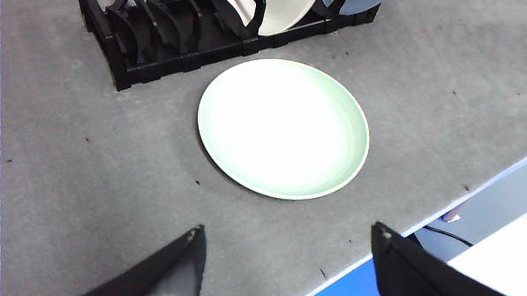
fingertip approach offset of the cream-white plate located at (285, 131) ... 344 millimeters
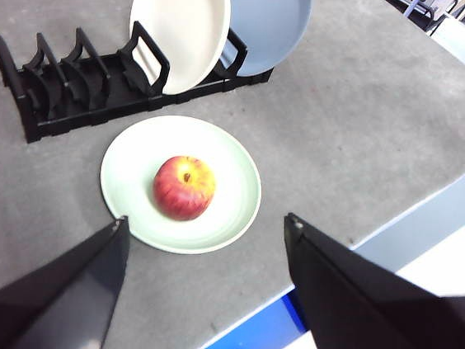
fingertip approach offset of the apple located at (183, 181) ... 256 millimeters
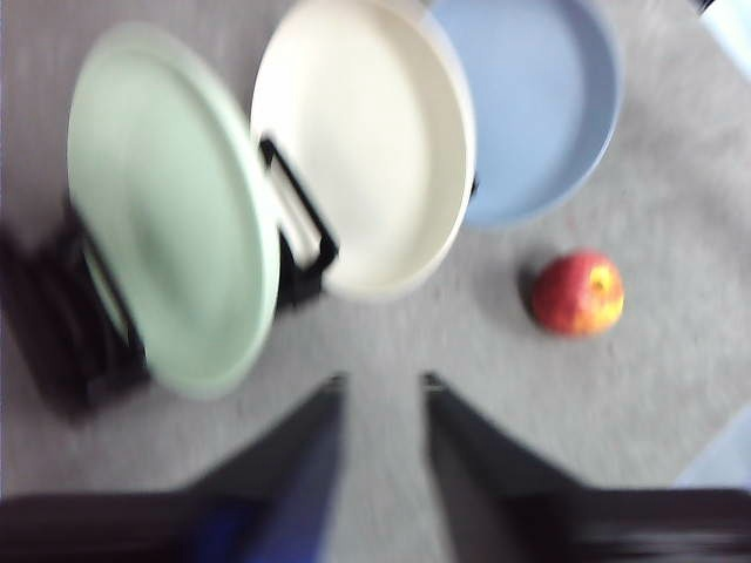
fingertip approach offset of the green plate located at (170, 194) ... 220 millimeters
